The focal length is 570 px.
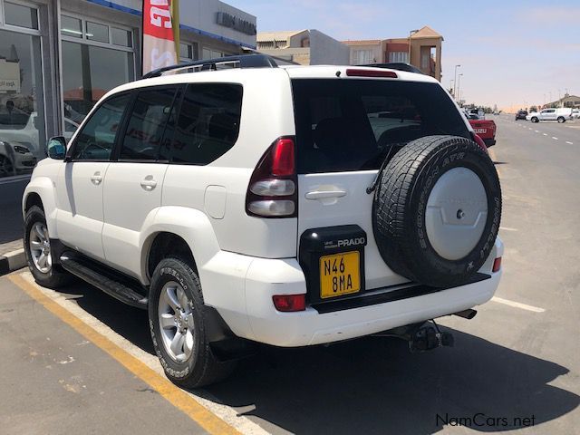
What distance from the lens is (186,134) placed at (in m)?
3.62

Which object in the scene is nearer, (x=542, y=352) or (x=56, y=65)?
(x=542, y=352)

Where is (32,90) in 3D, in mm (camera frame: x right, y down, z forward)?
(-5167, -2552, 11500)

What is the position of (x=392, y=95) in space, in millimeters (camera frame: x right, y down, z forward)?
(650, -770, 3627)

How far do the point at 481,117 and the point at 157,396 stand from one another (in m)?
21.7

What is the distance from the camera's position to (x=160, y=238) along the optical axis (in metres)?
3.75

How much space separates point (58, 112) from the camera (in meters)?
11.9

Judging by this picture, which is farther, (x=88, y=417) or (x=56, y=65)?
(x=56, y=65)

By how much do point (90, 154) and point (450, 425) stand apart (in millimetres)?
3375

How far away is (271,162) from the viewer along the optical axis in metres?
2.98

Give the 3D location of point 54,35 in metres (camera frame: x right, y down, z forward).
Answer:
(-4.73, -3.66, 11.55)

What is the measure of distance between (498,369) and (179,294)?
2.23 meters

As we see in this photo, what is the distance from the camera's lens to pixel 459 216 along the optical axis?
3.18 m

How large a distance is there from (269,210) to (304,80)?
795mm

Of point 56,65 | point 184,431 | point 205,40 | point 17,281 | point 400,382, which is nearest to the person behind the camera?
point 184,431

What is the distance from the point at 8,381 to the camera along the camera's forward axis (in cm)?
366

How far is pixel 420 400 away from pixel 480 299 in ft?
2.37

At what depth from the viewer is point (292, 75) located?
3.17 m

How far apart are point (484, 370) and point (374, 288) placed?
1.29 meters

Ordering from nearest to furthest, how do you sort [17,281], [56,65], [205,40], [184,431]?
[184,431] < [17,281] < [56,65] < [205,40]

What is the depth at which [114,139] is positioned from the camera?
4.35 metres

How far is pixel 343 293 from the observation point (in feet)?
10.0

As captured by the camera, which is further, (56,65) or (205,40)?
(205,40)
